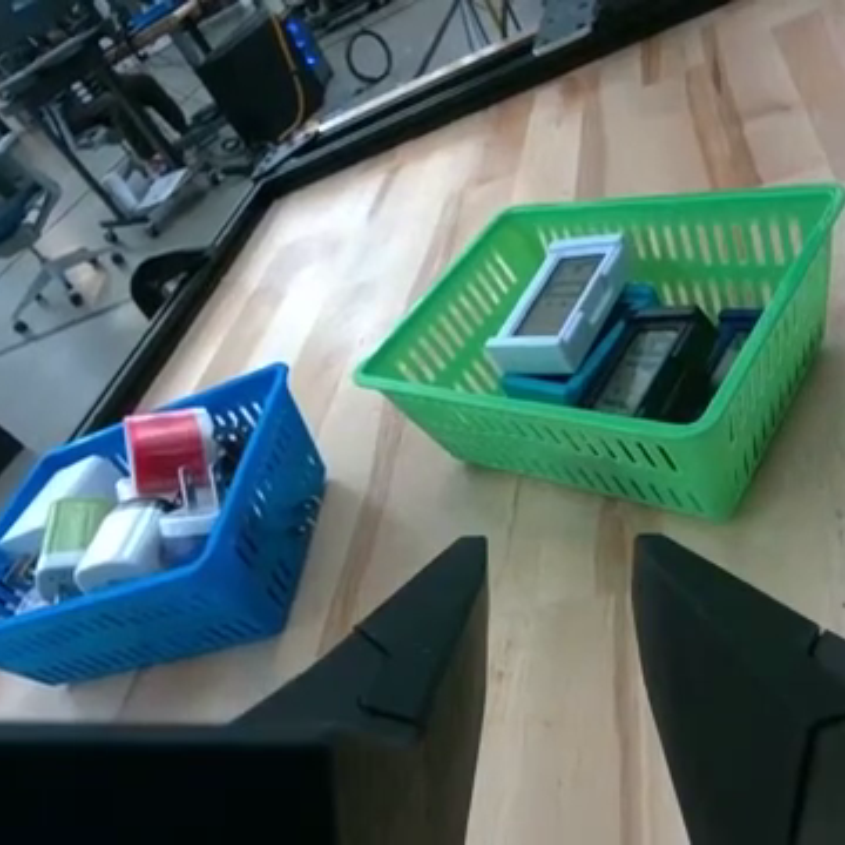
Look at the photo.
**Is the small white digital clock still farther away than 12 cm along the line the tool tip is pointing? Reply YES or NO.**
YES.

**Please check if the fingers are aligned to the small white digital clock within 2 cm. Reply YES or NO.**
YES.

